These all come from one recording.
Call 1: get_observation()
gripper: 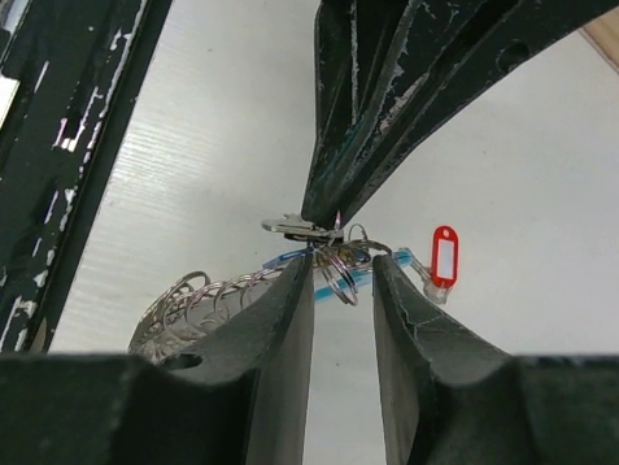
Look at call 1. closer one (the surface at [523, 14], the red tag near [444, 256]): surface at [523, 14]
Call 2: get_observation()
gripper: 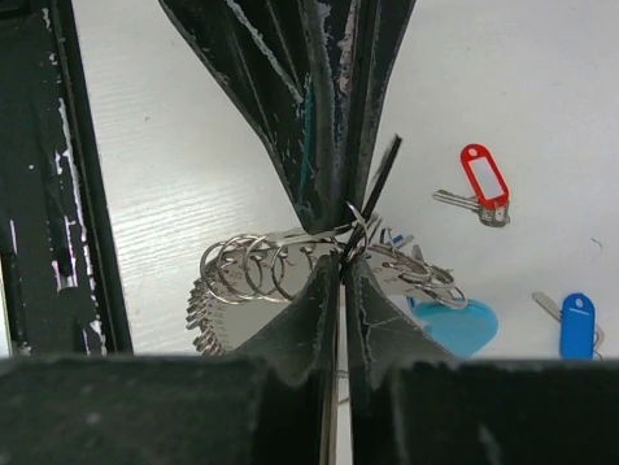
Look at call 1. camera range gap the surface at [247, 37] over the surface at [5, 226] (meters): 0.07
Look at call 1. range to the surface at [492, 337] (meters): 0.39
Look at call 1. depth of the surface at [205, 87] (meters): 0.34
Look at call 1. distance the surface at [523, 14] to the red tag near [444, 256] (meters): 0.28
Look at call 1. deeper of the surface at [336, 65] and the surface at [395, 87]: surface at [336, 65]
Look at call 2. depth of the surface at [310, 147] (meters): 0.12
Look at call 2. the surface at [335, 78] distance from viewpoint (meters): 0.11
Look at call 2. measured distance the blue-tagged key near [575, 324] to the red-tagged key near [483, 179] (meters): 0.11
